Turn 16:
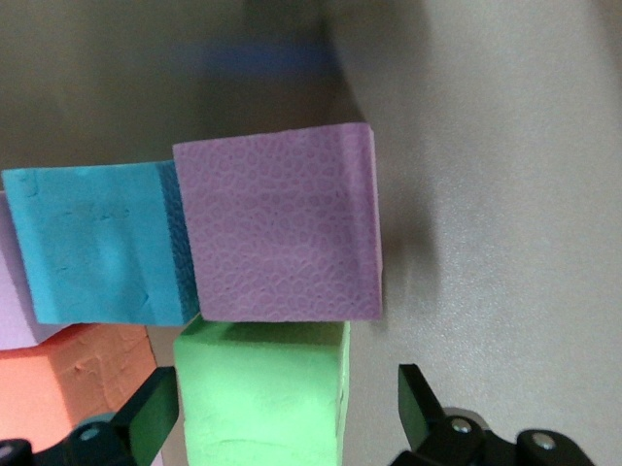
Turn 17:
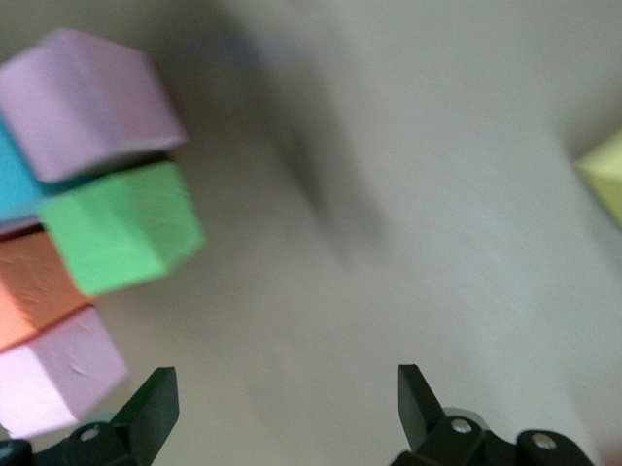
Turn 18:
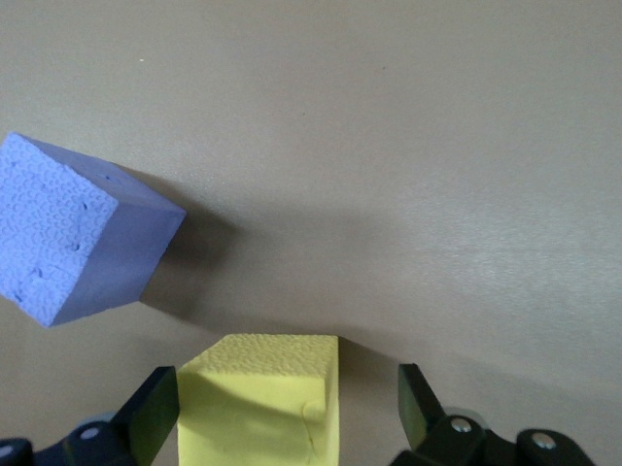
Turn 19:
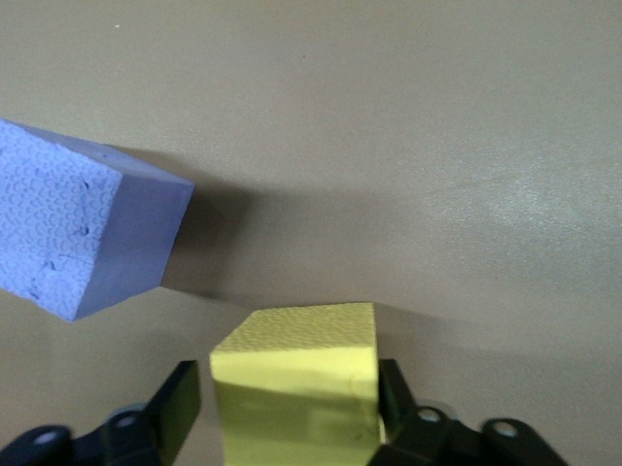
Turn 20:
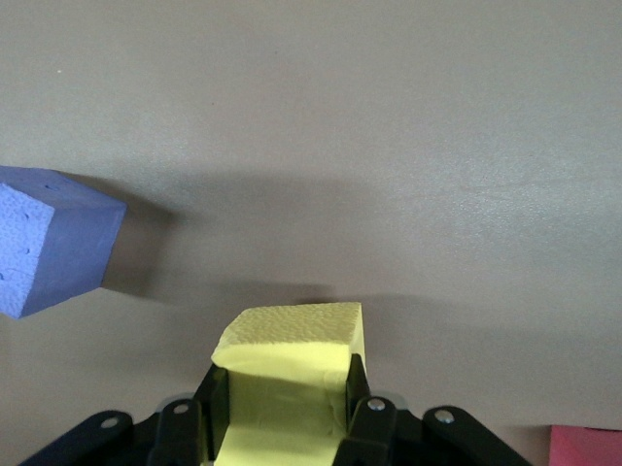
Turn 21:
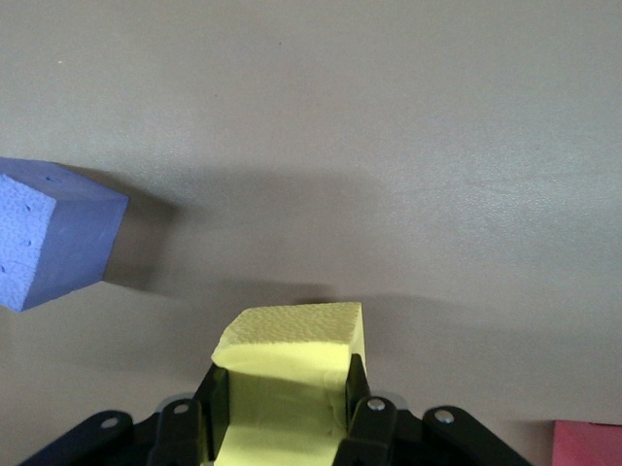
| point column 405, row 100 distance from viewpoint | 0.209 m. |
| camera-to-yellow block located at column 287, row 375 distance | 0.134 m. |
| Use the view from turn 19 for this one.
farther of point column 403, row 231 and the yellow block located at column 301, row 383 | Point column 403, row 231. |
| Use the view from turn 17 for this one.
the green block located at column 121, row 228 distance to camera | 0.208 m. |
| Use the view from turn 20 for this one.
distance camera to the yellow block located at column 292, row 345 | 0.134 m. |
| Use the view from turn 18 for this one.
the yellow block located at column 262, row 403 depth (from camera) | 0.139 m. |
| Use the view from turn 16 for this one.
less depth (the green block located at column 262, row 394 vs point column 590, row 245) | The green block located at column 262, row 394. |
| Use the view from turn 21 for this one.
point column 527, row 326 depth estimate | 0.216 m. |
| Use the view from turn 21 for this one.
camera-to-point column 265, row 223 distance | 0.226 m. |
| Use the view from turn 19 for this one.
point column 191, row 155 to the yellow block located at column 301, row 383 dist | 0.127 m. |
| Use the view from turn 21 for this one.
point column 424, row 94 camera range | 0.208 m. |
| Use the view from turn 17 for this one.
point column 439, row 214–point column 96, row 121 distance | 0.204 m. |
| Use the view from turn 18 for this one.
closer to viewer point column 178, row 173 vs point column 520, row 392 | Point column 520, row 392. |
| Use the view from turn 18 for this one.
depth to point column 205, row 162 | 0.207 m. |
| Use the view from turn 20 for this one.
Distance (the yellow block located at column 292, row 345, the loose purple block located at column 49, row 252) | 0.136 m. |
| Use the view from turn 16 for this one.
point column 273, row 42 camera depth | 0.164 m. |
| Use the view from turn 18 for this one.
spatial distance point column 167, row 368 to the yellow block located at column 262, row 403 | 0.039 m. |
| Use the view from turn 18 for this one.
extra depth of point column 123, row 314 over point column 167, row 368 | 0.070 m. |
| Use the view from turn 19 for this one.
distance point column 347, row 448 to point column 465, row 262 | 0.098 m. |
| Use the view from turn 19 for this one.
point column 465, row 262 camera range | 0.176 m. |
